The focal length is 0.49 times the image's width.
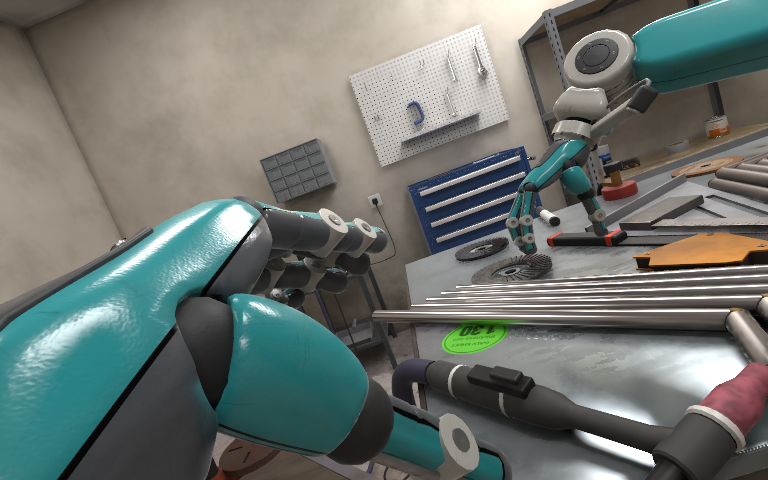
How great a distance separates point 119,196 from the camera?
2729 millimetres

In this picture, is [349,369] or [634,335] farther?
[634,335]

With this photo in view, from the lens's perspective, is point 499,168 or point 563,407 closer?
point 563,407

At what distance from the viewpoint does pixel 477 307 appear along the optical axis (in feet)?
1.395

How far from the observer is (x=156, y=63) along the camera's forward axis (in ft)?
8.486

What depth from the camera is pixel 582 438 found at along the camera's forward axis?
22.3 centimetres

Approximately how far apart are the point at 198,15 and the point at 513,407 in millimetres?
3053

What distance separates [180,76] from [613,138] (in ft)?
9.530

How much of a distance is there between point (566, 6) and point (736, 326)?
92.83 inches

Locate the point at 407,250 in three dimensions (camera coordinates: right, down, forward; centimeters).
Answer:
(16.5, 7.4, 274.8)

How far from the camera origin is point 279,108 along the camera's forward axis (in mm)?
2616

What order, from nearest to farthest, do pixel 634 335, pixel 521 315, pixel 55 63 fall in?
pixel 634 335
pixel 521 315
pixel 55 63

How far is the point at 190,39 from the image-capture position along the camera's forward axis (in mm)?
2559

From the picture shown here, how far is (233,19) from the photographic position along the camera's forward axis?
2535mm

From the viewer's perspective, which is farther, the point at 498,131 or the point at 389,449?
the point at 498,131

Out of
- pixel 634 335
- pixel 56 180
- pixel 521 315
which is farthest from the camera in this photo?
pixel 56 180

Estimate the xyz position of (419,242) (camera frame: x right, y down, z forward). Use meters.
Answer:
(0.248, 0.017, 2.738)

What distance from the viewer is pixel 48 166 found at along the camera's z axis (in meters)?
2.389

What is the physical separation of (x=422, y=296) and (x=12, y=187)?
2605mm

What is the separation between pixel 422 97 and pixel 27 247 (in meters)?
2.406

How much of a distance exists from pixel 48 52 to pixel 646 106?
351.9 centimetres

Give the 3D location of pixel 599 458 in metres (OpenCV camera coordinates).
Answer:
(0.113, 0.115, 0.206)

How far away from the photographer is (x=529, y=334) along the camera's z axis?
0.355 meters
